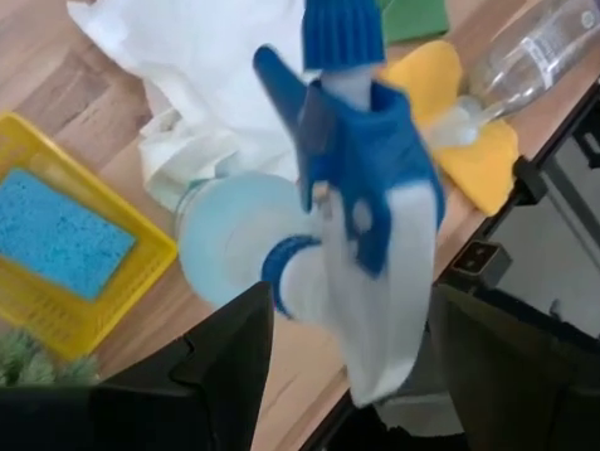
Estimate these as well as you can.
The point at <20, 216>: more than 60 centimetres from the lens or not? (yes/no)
no
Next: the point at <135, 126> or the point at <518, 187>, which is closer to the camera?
That's the point at <135, 126>.
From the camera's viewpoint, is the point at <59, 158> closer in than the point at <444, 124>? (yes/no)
yes
